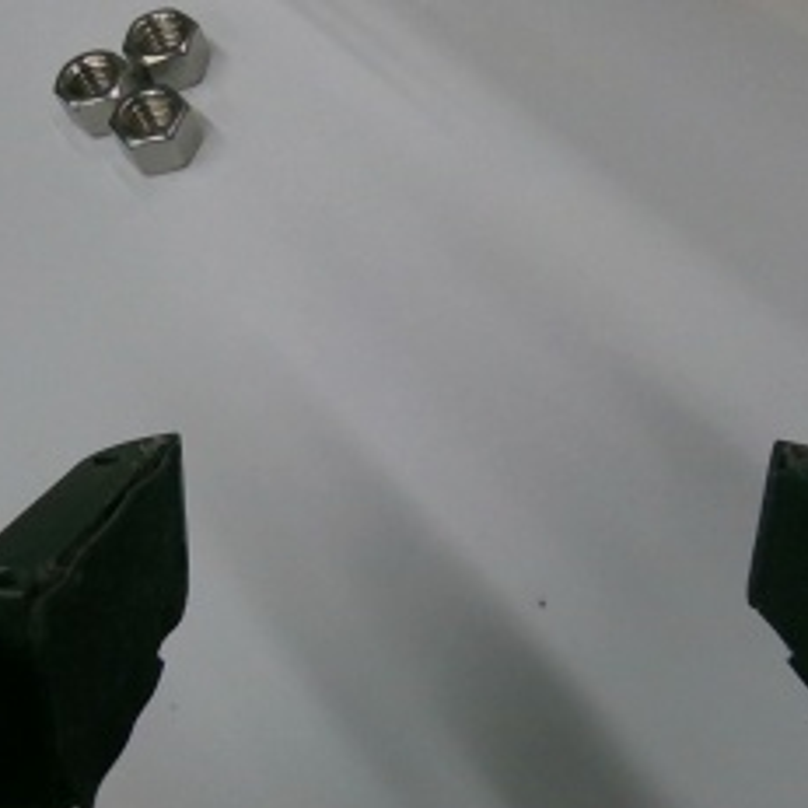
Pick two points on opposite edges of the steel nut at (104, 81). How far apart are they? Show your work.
Actual span ~ 2.3 cm
Edge pixels: (70, 116), (125, 61)
Apparent span = sqrt((125 - 70)**2 + (116 - 61)**2) = 78 px
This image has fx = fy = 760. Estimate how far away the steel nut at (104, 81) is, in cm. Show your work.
Depth = focal length * actual span / apparent span = 760 * 2.3 / 78 = 22.4 cm
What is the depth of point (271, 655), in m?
0.158
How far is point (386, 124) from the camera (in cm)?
20.9
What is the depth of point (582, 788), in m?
0.141
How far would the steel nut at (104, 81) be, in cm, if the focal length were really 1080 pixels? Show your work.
Depth = focal length * actual span / apparent span = 1080 * 2.3 / 78 = 31.8 cm
